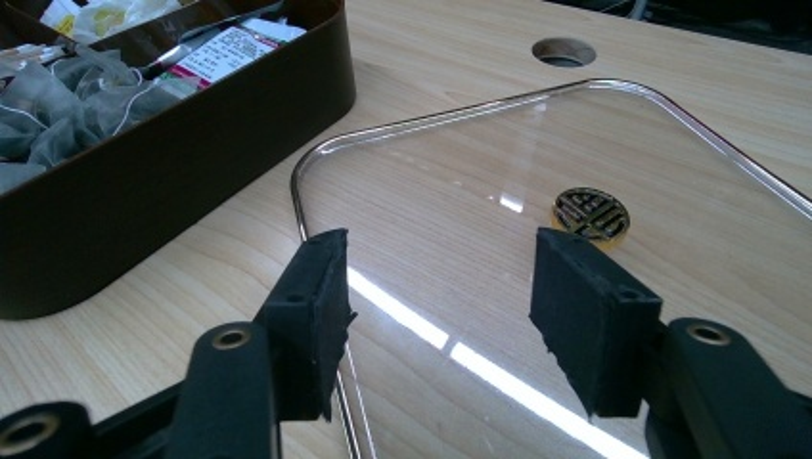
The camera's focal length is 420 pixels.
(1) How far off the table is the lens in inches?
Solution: Around 6.6 inches
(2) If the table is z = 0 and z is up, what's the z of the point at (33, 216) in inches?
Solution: Around 2.0 inches
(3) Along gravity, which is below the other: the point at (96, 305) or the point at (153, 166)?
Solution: The point at (96, 305)
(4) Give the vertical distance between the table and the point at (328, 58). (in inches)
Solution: Around 1.8 inches
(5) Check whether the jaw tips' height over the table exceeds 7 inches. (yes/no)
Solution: No
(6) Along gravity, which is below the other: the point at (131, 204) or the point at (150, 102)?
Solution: The point at (131, 204)
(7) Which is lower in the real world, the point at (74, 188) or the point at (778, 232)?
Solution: The point at (778, 232)
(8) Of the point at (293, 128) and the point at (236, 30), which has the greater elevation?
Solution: The point at (236, 30)
